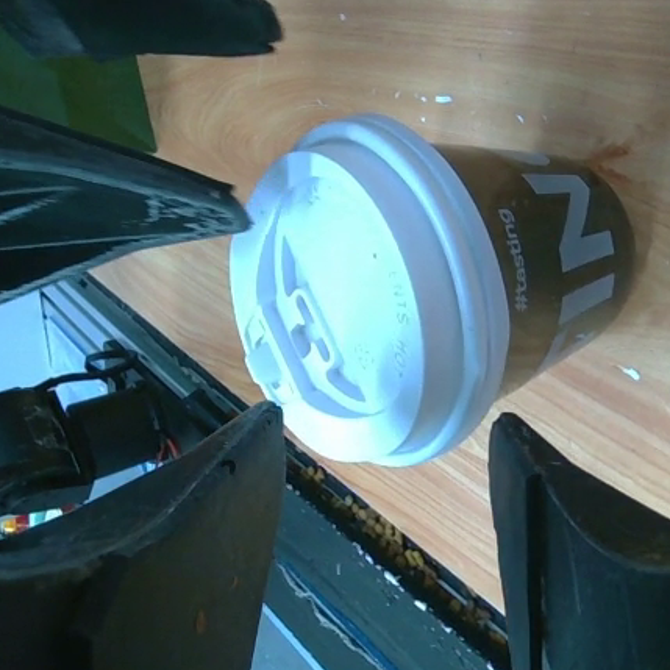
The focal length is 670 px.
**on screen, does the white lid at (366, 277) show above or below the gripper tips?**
Above.

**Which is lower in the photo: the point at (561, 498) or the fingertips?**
The point at (561, 498).

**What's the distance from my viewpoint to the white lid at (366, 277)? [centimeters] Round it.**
15 cm.

